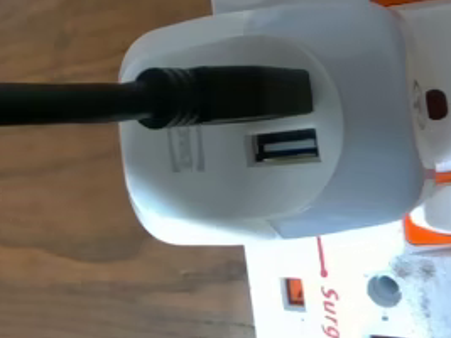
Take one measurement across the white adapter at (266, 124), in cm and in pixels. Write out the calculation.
True size: about 6.1 cm
Edge pixels: (123, 144), (409, 105)
Size in pixels = sqrt((409 - 123)^2 + (144 - 105)^2) = 289 px
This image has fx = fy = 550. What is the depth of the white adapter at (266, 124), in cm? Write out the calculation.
Distance from the camera = focal length * true size / size in pixels = 550 * 6.1 / 289 = 11.6 cm
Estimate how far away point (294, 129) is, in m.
0.104
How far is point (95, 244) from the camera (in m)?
0.210
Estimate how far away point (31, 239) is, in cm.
23.0
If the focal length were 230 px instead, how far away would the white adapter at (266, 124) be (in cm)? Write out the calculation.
Distance from the camera = focal length * true size / size in pixels = 230 * 6.1 / 289 = 4.9 cm
